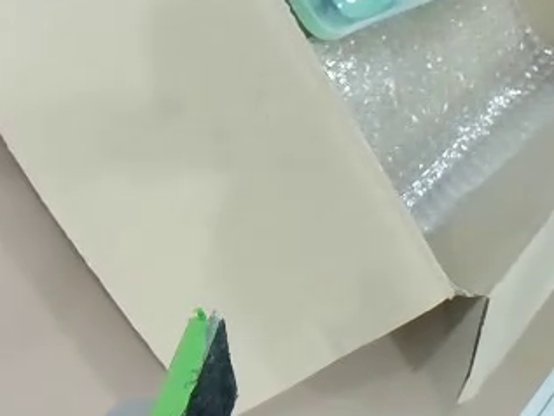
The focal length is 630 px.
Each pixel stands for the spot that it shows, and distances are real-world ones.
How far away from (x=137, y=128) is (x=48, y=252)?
83mm

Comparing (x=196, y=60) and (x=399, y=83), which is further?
(x=399, y=83)

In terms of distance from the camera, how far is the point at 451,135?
39.8cm

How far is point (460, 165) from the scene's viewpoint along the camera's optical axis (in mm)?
385

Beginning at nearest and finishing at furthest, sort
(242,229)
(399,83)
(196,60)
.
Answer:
1. (196,60)
2. (242,229)
3. (399,83)

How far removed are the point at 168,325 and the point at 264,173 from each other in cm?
8.2

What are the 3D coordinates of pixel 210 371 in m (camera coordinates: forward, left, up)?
(0.128, 0.014, -0.034)

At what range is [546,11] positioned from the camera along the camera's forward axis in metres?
0.423

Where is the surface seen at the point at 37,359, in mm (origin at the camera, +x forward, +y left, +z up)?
(283, 115, -72)

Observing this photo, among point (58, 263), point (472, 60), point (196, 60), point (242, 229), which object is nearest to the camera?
point (196, 60)

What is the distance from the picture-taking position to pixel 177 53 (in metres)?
0.242

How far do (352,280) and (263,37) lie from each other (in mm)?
108

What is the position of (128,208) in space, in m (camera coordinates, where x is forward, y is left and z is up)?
(0.261, 0.062, -0.001)

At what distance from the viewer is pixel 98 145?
25.4cm

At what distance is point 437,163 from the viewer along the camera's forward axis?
38.9 centimetres

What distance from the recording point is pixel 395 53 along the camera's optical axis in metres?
0.382

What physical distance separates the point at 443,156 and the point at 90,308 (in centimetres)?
23.2

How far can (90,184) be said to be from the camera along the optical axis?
25.8 cm

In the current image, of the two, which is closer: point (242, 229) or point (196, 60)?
point (196, 60)

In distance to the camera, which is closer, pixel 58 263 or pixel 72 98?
pixel 72 98

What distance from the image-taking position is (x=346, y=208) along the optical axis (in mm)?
260

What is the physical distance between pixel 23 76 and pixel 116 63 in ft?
0.136

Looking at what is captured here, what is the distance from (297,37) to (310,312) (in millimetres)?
117
